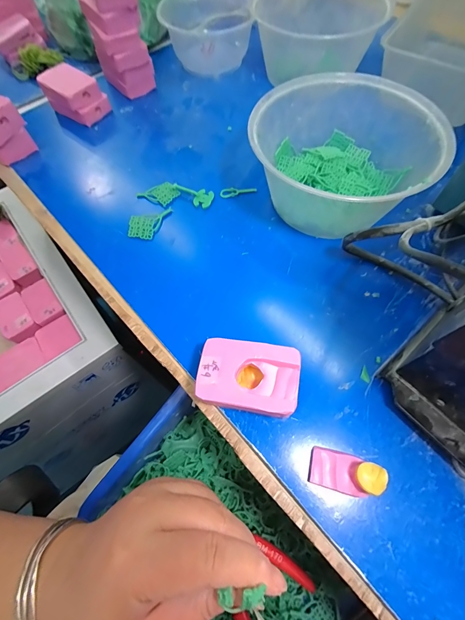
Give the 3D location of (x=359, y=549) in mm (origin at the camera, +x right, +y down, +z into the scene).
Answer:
(81, 152, 190)

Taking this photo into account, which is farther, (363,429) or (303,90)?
(303,90)

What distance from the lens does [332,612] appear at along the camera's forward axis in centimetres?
28.1

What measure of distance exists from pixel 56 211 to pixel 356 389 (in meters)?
0.348

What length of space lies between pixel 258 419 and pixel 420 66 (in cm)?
53.8

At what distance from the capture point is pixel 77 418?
51.9cm

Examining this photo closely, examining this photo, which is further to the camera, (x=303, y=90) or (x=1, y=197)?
(x=1, y=197)

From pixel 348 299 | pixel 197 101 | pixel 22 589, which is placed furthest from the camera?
pixel 197 101

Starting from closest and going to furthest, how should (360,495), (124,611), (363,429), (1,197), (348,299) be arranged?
(124,611) < (360,495) < (363,429) < (348,299) < (1,197)

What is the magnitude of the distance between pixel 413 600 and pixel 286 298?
215 millimetres

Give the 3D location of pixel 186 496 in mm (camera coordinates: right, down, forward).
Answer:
(-24, 100, 160)

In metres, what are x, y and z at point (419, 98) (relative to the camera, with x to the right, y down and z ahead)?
(0.171, -0.194, 0.274)

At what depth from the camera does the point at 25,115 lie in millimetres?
407

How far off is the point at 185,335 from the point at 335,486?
158mm

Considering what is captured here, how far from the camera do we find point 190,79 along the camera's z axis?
0.432m

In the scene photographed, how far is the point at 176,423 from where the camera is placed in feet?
1.098

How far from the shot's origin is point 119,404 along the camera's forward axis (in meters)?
0.588

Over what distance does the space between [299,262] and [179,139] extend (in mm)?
228

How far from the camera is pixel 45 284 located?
480mm

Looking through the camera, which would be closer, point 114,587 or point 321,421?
point 114,587

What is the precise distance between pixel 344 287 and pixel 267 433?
0.146 m

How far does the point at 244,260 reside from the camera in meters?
0.292

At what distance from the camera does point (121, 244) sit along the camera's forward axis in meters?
0.303
